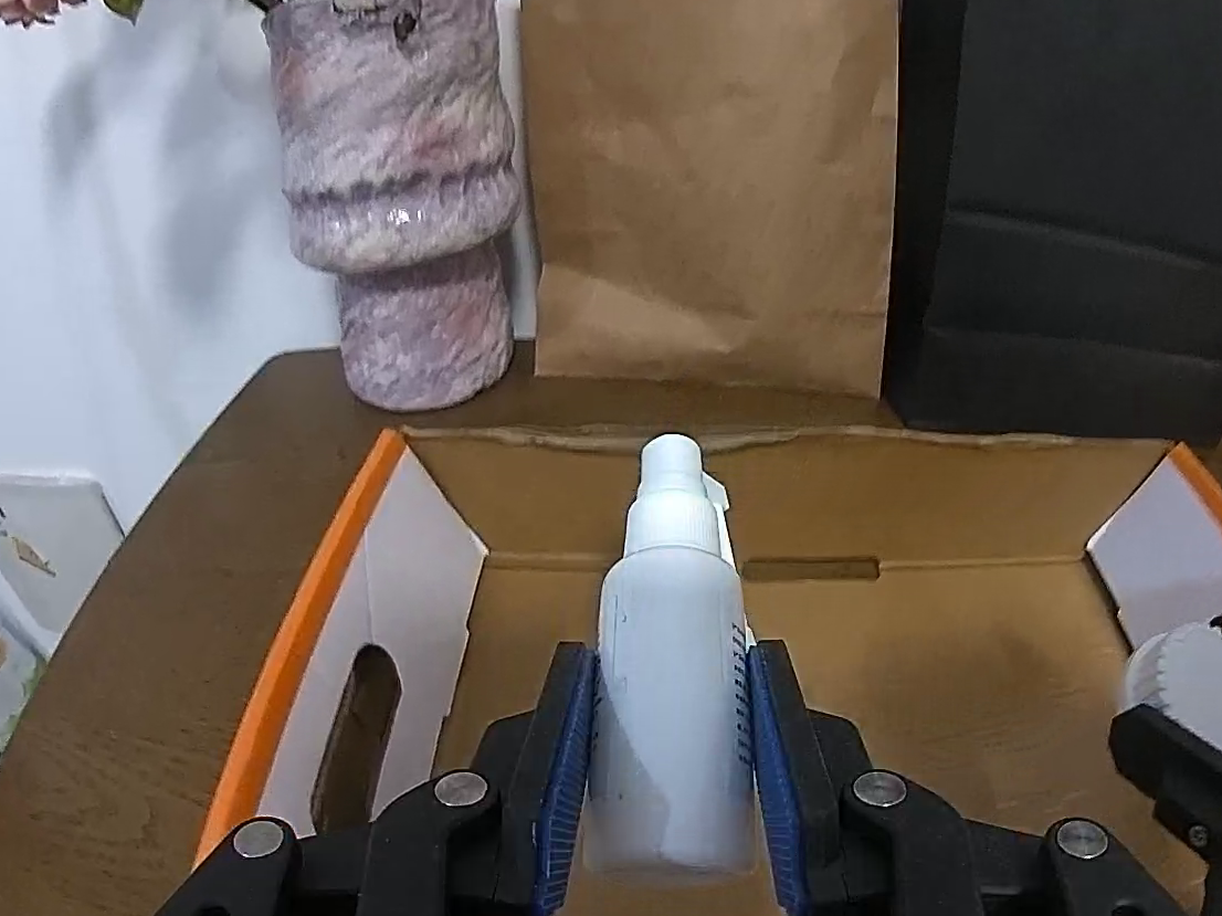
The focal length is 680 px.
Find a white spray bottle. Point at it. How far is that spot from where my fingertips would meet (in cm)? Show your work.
Where the fingertips would meet: pixel (667, 660), depth ~ 13.1 cm
White spray bottle: pixel (671, 667), depth ~ 10.8 cm
Forward = object depth - fingertip depth = 10.8 - 13.1 = -2.3 cm
Right of the fingertips ~ 0.1 cm
Down from the fingertips ~ -0.5 cm
Total distance = sqrt(forward**2 + right**2 + down**2) = sqrt((-2.3)**2 + 0.1**2 + (-0.5)**2) = 2.4 cm
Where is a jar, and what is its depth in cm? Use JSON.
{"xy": [1193, 684], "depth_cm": 11.8}
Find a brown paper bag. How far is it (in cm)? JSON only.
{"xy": [713, 159], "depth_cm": 32.5}
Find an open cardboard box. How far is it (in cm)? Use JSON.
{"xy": [895, 667], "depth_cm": 23.8}
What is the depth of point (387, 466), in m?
0.22
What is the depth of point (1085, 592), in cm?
26.2
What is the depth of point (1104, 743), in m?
0.20
